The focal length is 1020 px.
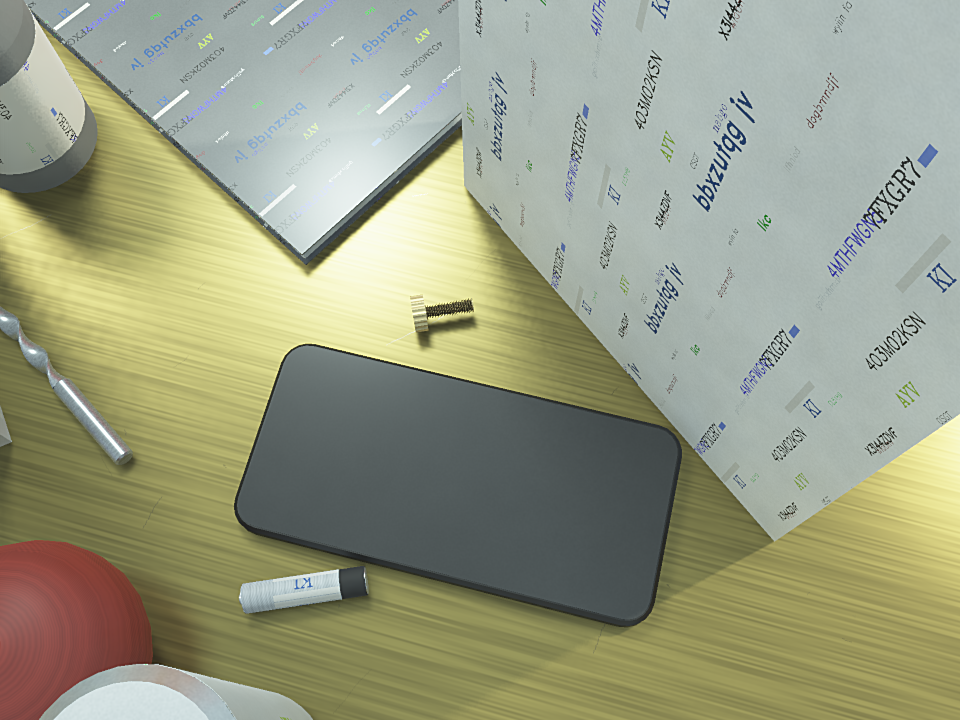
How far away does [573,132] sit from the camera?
308 millimetres

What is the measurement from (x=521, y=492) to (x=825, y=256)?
0.552ft

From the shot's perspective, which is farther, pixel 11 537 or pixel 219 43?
pixel 219 43

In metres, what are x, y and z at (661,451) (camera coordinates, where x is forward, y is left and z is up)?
(0.379, -0.067, -0.034)

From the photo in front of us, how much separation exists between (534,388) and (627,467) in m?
0.048

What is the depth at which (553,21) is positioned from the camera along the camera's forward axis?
0.277 m

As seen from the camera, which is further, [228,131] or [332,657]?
[228,131]

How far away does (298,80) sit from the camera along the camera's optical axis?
434mm

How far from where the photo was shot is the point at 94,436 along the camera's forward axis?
0.383 m

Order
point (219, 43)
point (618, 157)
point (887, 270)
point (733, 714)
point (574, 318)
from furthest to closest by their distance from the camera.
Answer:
point (219, 43), point (574, 318), point (733, 714), point (618, 157), point (887, 270)

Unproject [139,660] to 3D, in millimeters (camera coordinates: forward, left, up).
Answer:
(323, 107, -95)

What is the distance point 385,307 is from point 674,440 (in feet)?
0.409

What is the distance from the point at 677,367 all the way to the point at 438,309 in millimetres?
98

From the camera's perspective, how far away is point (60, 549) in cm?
32.5

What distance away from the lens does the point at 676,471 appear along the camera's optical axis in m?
0.377

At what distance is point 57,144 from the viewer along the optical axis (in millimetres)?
410

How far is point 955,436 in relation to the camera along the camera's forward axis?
389 mm
